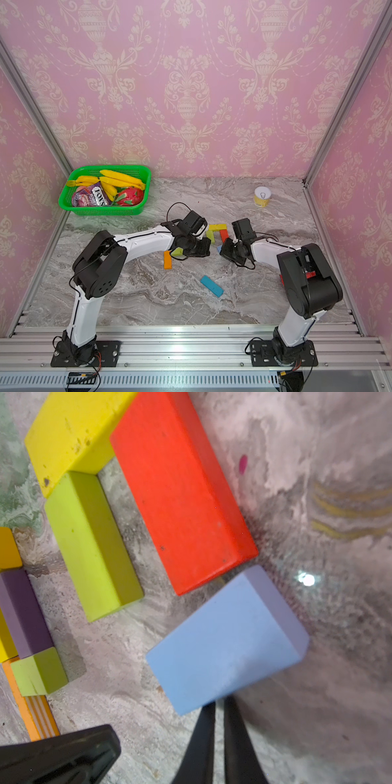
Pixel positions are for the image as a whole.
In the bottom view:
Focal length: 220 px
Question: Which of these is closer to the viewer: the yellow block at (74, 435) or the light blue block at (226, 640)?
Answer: light blue block

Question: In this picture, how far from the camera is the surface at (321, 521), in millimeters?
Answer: 61

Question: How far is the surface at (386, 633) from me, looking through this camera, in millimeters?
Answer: 58

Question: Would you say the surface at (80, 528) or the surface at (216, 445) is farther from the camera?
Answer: surface at (80, 528)

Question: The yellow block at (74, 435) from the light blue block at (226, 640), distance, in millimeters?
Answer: 97

